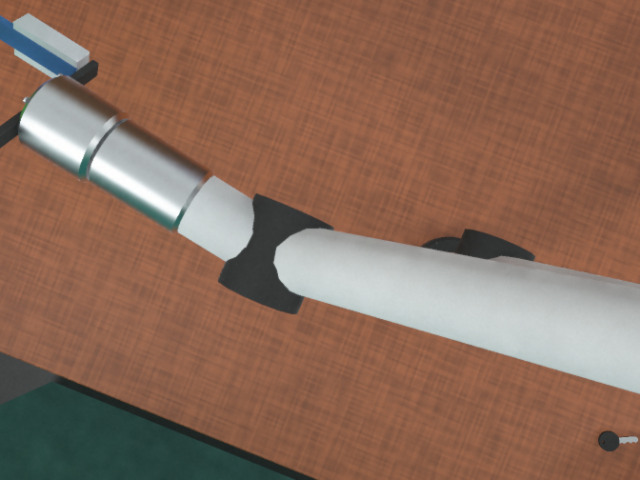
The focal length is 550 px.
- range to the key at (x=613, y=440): 0.65m
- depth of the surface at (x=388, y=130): 0.67m
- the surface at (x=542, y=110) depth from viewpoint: 0.67m
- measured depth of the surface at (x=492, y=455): 0.66m
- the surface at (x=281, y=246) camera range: 0.39m
